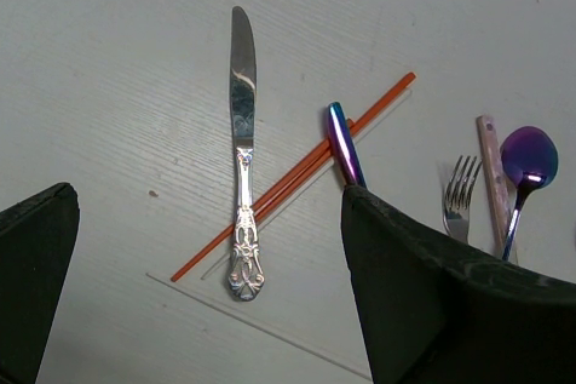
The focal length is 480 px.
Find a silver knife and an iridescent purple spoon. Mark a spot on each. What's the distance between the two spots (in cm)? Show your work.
Silver knife: at (246, 279), depth ≈ 34.8 cm
Iridescent purple spoon: at (528, 152), depth ≈ 39.9 cm
Gap across the image ≈ 25.8 cm
Depth gap = 39.9 - 34.8 = 5.1 cm
Distance = √(gap across the image² + depth gap²) = √(25.8² + 5.1²) = 26.3 cm
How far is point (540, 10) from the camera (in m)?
0.451
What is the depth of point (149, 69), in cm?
36.7
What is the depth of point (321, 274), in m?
0.363
